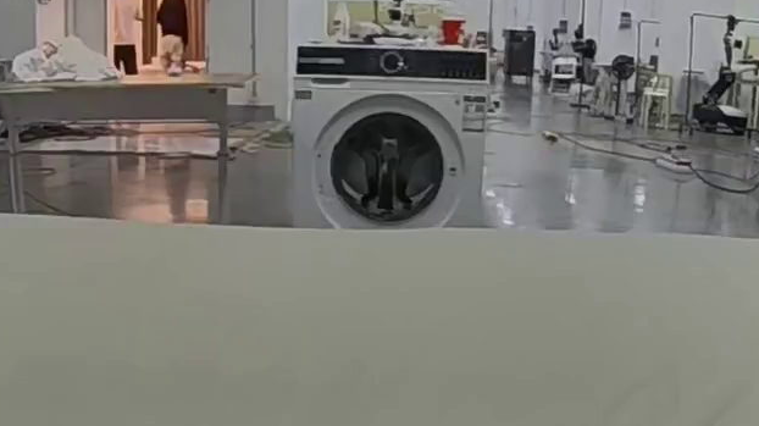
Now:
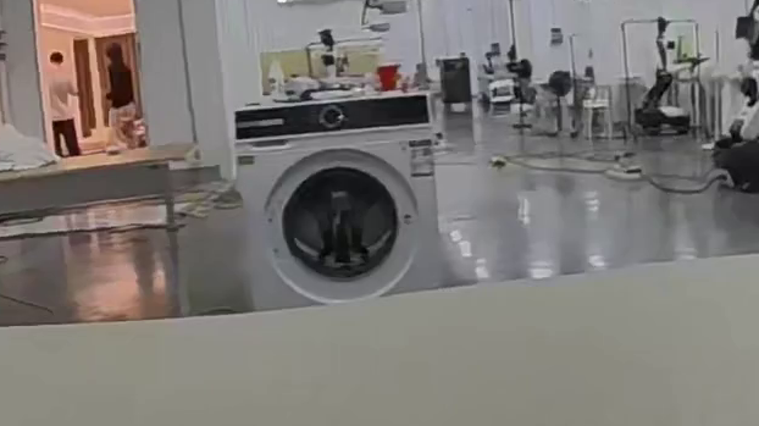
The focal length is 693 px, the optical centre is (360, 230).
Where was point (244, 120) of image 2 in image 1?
[306, 56]
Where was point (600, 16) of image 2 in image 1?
[672, 6]
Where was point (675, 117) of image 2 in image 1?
[733, 117]
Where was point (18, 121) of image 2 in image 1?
[83, 37]
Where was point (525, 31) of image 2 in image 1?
[595, 11]
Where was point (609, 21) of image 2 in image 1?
[680, 12]
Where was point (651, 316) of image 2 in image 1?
[668, 278]
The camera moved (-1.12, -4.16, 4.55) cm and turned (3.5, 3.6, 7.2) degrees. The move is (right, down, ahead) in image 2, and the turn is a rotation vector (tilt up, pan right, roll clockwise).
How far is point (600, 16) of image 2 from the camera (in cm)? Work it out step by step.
In image 1: (672, 6)
Lens distortion: too large to triangulate
Estimated depth: about 764.2 cm
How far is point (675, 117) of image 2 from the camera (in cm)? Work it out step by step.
In image 1: (733, 117)
Lens distortion: too large to triangulate
Estimated depth: about 728.3 cm
